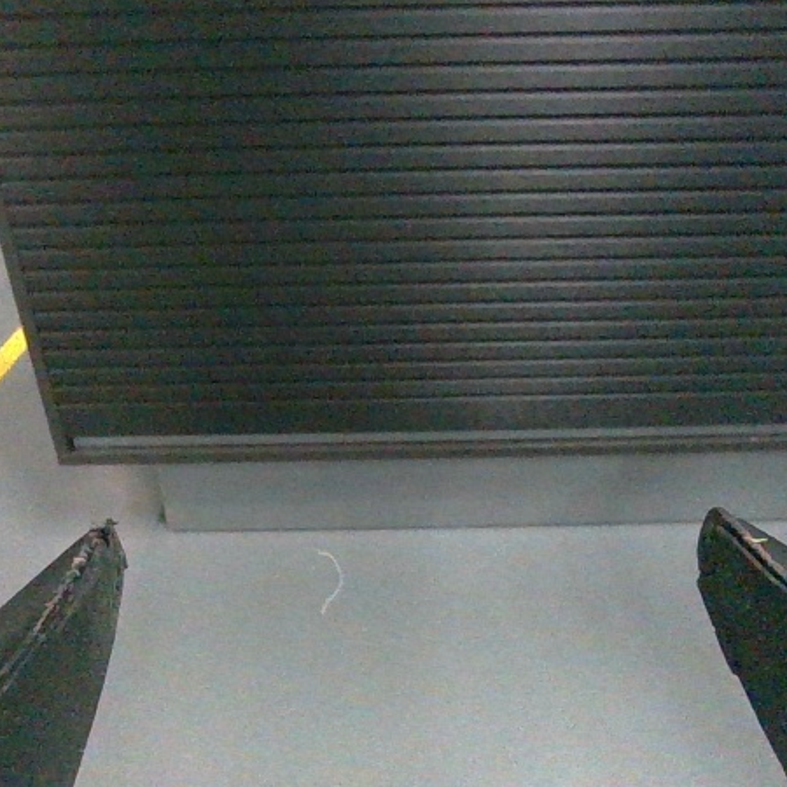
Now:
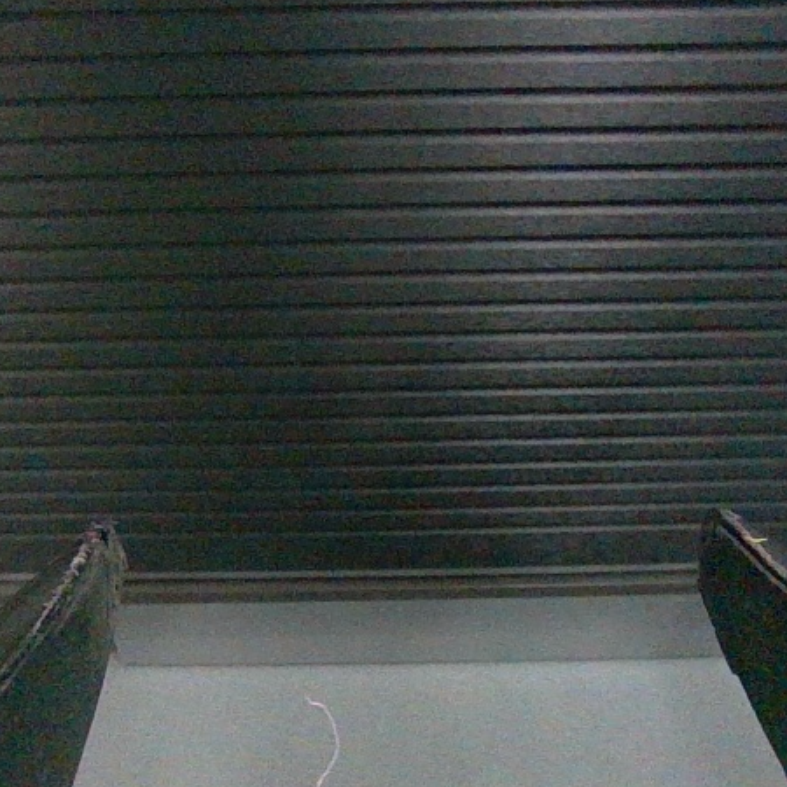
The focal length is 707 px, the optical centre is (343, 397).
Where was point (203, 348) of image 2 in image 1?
[251, 253]
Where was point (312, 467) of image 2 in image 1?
[328, 351]
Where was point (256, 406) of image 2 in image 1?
[287, 300]
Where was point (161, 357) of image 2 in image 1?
[219, 260]
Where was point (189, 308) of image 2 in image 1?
[242, 222]
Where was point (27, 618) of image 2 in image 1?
on the gripper
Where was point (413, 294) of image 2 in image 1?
[405, 214]
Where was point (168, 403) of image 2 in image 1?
[222, 296]
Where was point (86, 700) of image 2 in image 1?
on the gripper
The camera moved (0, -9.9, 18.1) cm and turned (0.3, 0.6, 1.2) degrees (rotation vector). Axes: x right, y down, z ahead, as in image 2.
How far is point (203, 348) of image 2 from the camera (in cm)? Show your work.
Same point in image 1: (251, 253)
Lens distortion: small
Without the rotation = (251, 253) rotated by (-0.3, -0.6, -1.2) degrees = (241, 259)
Parallax in y = 259 − 348 = -89 px
Pixels from centre = 259 − 397 = -138 px
Depth = (focal length × move down − pixels from centre × move ahead) ÷ parallax = (707 × (-9.9) − (-138) × 18.1) ÷ (-89) = (-6999.3 − (-2497.8)) ÷ (-89) = -4501.5 ÷ (-89) = 50.6 cm
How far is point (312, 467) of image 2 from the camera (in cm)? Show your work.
Same point in image 1: (328, 351)
Lens distortion: small
Without the rotation = (328, 351) rotated by (-0.3, -0.6, -1.2) degrees = (320, 355)
Parallax in y = 355 − 467 = -112 px
Pixels from centre = 355 − 397 = -42 px
Depth = (focal length × move down − pixels from centre × move ahead) ÷ parallax = (707 × (-9.9) − (-42) × 18.1) ÷ (-112) = (-6999.3 − (-760.2)) ÷ (-112) = -6239.1 ÷ (-112) = 55.7 cm
